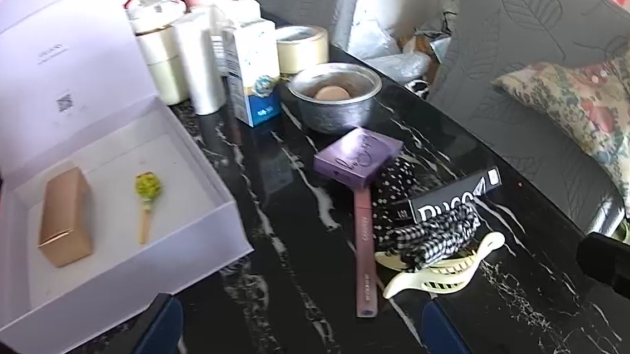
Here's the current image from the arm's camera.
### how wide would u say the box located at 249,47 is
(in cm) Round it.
6

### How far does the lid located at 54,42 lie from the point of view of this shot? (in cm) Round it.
32

